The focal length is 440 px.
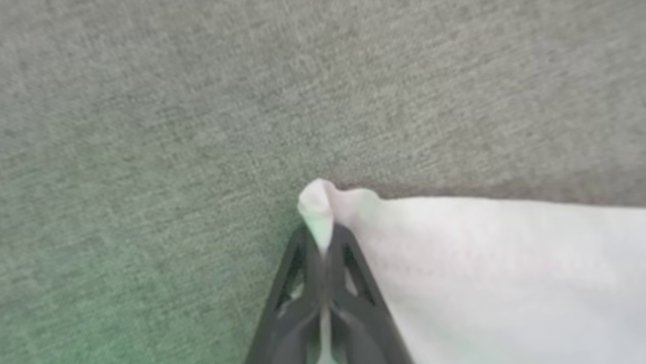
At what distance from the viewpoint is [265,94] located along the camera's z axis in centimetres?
10.3

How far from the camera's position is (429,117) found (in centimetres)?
10.7

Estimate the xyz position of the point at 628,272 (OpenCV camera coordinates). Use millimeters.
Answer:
(75, 22, 106)

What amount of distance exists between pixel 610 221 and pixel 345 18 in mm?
81

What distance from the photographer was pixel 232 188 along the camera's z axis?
10.2 centimetres

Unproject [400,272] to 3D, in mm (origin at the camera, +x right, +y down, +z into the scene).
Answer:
(18, 21, 102)

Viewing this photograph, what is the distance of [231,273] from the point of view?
10.1 cm

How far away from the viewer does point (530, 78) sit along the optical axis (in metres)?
0.109

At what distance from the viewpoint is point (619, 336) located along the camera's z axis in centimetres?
10.7

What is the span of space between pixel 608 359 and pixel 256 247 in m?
0.090

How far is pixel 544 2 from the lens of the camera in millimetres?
108

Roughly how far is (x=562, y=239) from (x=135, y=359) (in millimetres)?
104

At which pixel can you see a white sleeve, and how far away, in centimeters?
(603, 326), 10.7 centimeters

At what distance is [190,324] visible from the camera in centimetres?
9.9

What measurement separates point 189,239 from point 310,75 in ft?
0.156
